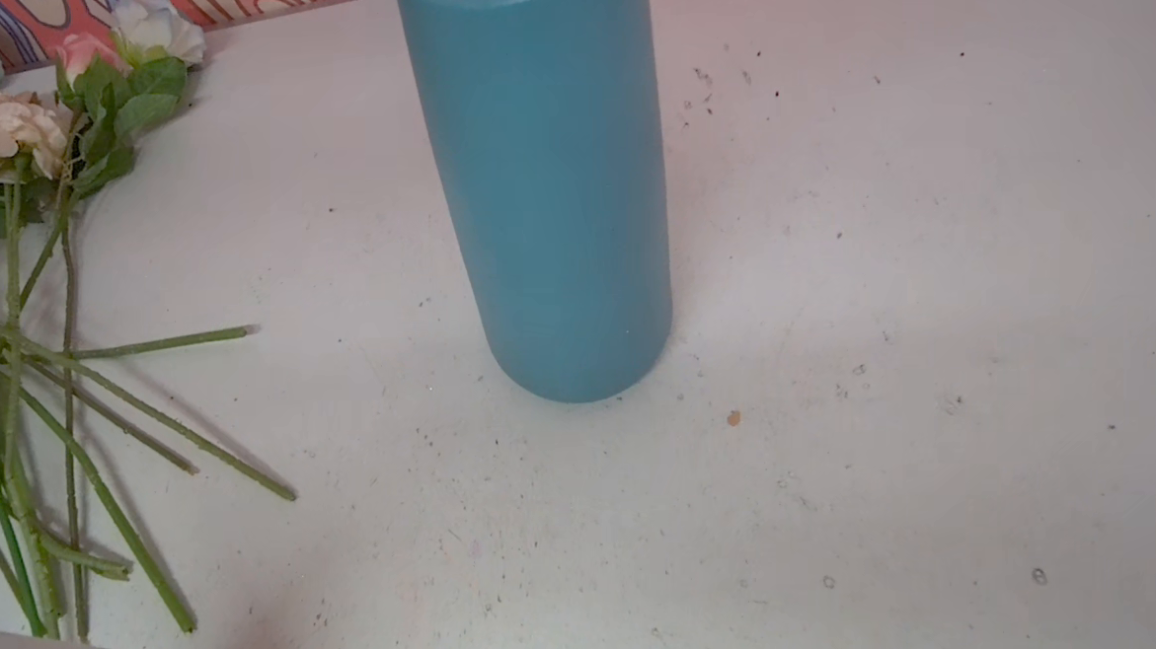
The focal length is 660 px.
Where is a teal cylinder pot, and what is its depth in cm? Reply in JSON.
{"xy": [585, 294], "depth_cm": 27.1}
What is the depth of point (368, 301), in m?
0.418
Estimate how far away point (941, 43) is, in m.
0.407
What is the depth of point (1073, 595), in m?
0.263
